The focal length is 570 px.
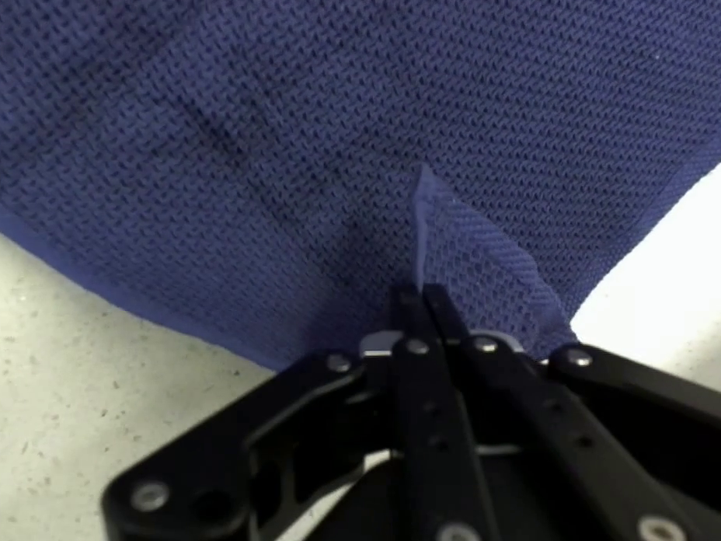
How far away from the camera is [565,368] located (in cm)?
12.1

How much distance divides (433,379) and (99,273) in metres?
0.145

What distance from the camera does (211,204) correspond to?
8.36 inches

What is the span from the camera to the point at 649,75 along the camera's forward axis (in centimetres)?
28.1

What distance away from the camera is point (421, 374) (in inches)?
4.38

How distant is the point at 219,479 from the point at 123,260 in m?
0.140

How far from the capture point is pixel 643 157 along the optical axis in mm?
299

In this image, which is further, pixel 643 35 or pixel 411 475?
pixel 643 35

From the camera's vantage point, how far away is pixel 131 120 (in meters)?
0.191

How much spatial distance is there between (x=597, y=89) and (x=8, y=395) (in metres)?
0.284

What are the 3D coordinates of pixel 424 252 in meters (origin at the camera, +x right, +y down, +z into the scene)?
(0.020, -0.006, 0.184)

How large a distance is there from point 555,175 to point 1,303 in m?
0.243

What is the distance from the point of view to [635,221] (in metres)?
0.310

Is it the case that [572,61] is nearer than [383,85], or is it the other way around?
[383,85]

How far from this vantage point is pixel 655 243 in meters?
0.326

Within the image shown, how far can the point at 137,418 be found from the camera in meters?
0.231

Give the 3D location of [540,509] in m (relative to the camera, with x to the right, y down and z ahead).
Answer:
(0.026, 0.035, 0.086)

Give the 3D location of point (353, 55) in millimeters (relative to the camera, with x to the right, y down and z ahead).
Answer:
(-3, -83, 218)

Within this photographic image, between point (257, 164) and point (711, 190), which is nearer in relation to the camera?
point (257, 164)

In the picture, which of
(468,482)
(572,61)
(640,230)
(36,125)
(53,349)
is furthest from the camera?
(640,230)

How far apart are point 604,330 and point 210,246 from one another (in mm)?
231

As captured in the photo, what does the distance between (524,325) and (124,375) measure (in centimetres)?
15.4

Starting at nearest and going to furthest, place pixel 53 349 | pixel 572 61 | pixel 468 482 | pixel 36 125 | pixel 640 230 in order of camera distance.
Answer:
1. pixel 468 482
2. pixel 36 125
3. pixel 53 349
4. pixel 572 61
5. pixel 640 230
